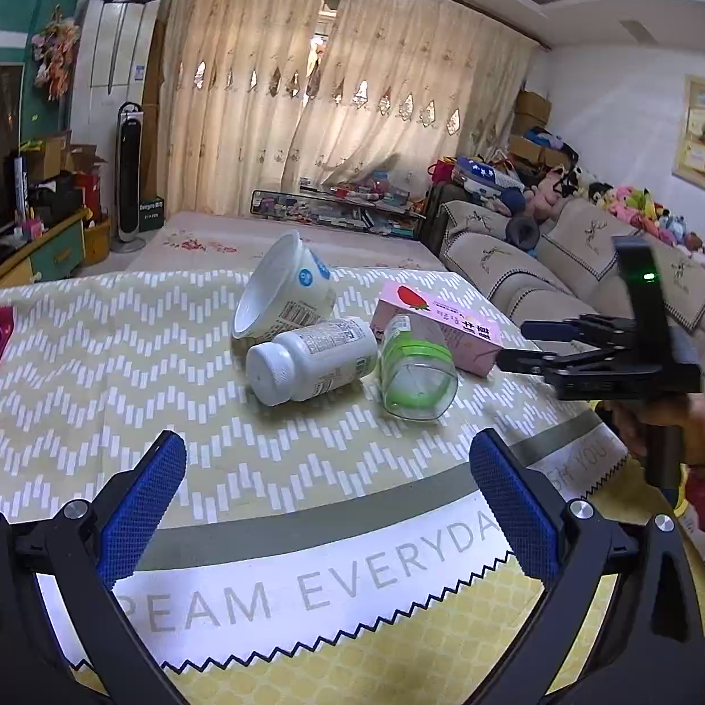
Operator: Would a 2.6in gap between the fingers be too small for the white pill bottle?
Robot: no
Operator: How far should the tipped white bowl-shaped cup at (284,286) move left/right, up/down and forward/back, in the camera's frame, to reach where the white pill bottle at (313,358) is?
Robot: right: 0.8in, down: 1.8in, back: 0.7in
